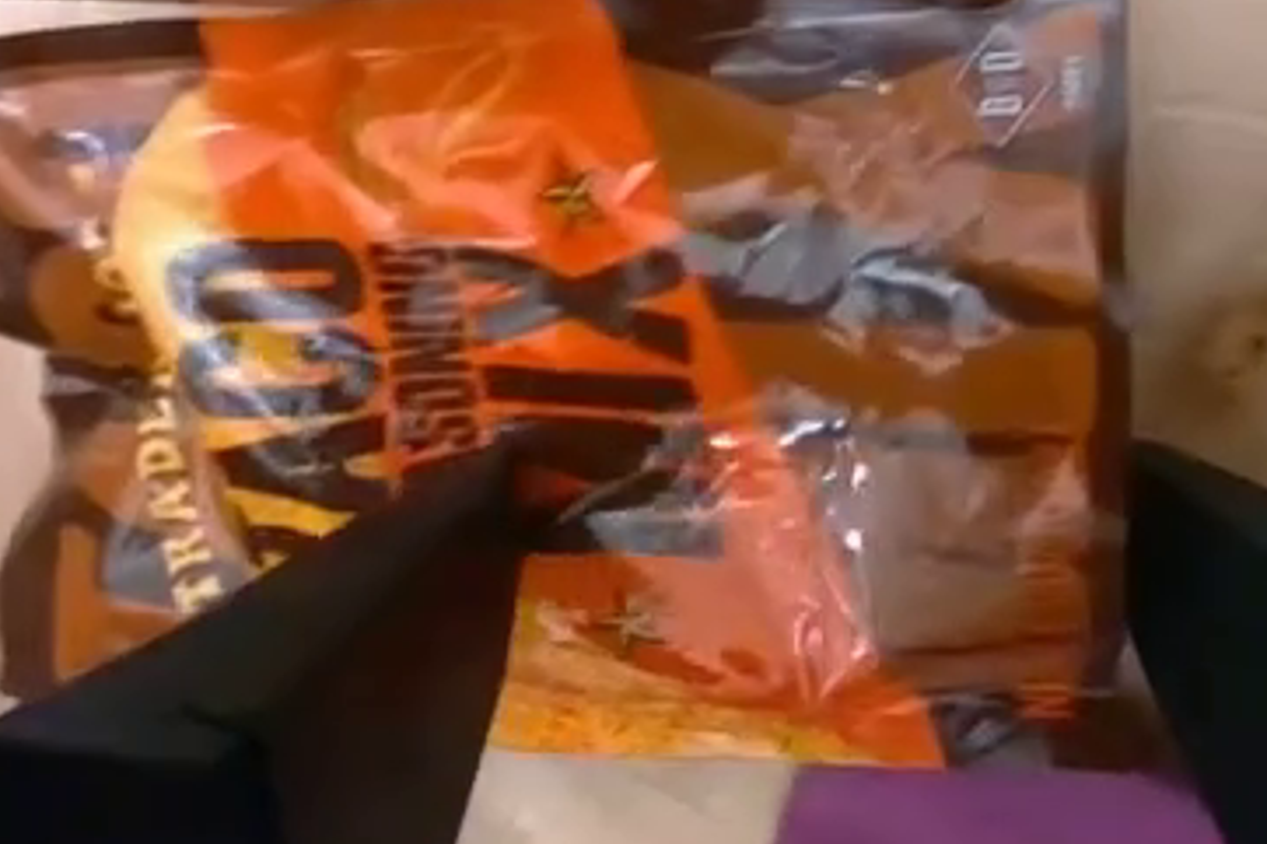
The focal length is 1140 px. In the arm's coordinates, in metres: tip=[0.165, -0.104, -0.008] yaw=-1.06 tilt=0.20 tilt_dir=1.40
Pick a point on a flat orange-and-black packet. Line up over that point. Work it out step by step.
Flat orange-and-black packet: pixel (579, 327)
Where the gripper would land: (796, 499)
Error right in the picture ≈ -0.018 m
Error up in the picture ≈ 0.019 m
Picture right, in the arm's axes = (cos(yaw), sin(yaw)) = (cos(-1.06), sin(-1.06)) = (0.489, -0.872)
Picture up, in the arm's axes = (-sin(yaw), cos(yaw)) = (0.872, 0.489)
Move = error right · picture right + error up · picture up = -0.018 · (0.489, -0.872) + 0.019 · (0.872, 0.489) = (0.008, 0.025) m
New position = tip + move = (0.165, -0.104) + (0.008, 0.025) = (0.173, -0.079) m
Length of the move = √(0.008² + 0.025²) = 0.026 m
Lined up before the move (within 0.02 m)? 0.026 ≥ 0.02, so no
